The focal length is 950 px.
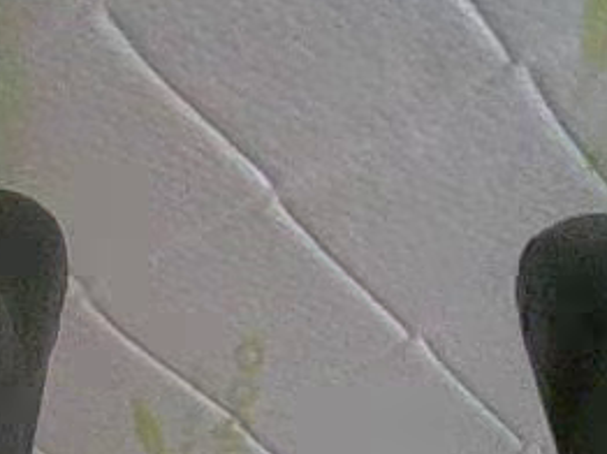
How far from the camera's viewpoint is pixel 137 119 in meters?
0.362

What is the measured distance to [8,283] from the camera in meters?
0.078

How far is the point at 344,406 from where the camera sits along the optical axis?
0.480 metres

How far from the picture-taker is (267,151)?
1.225 feet

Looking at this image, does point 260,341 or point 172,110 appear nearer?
point 172,110

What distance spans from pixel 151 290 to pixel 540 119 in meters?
0.185

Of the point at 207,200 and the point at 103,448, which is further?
the point at 103,448

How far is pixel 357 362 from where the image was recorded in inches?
18.01

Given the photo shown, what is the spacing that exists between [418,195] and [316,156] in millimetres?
47

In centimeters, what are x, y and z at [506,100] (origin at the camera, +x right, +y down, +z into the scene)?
(7.6, -4.7, 36.1)

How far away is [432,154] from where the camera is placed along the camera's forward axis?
1.236 feet

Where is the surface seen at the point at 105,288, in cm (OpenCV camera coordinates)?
(-9.2, 2.9, 42.3)

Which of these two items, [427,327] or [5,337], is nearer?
[5,337]

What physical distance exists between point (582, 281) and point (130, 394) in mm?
407

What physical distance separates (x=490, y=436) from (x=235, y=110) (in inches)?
9.43

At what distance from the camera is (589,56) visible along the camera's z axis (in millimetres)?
350

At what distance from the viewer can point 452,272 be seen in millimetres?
420

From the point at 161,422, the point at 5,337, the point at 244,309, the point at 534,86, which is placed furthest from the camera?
the point at 161,422

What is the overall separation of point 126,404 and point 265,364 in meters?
0.079

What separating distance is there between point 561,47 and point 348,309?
15.4 cm

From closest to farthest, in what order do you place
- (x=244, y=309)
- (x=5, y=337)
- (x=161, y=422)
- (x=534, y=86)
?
(x=5, y=337) → (x=534, y=86) → (x=244, y=309) → (x=161, y=422)

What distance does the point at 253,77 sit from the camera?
1.150 ft

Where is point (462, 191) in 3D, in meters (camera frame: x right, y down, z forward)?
(0.064, -0.014, 0.390)
